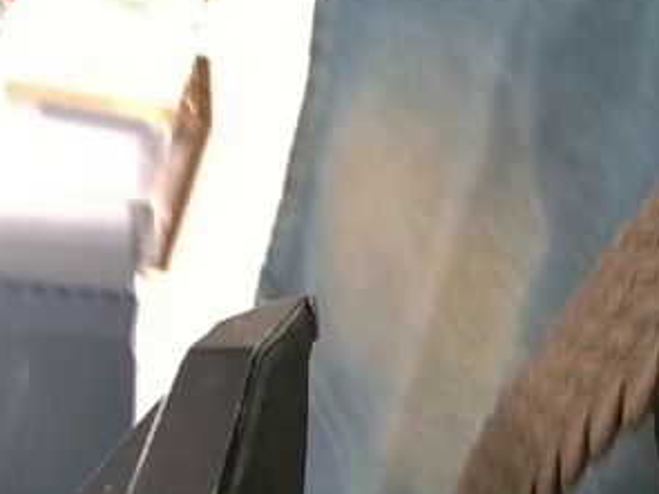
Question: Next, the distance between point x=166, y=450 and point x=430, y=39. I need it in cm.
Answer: about 16.3 centimetres

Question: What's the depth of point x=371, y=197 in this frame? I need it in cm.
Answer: about 24.2 centimetres

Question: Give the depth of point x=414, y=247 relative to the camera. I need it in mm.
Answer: about 210 millimetres

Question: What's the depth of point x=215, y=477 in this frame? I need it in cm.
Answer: about 6.6 centimetres

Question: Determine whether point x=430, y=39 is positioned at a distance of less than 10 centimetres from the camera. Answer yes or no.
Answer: no

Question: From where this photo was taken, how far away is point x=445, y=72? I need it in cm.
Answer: about 20.2 centimetres

